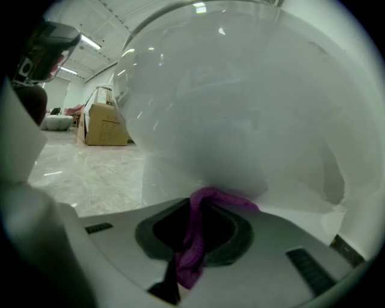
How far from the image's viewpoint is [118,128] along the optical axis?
0.943 m

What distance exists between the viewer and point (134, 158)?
777 millimetres

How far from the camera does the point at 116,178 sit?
387 mm

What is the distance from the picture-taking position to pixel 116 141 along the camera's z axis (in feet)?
3.189

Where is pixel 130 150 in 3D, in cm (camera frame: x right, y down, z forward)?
(-80.5, -3.1, 97.8)

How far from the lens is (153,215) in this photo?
0.199 ft

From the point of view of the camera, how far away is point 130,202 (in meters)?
0.280

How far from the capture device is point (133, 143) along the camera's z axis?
1424 millimetres

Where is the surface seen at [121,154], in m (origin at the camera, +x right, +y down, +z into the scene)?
(-0.723, 0.017, 0.739)

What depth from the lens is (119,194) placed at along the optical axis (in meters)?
0.290

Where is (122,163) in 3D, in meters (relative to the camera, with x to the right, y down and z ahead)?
(-0.557, 0.077, 0.580)

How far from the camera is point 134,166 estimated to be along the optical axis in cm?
58.9
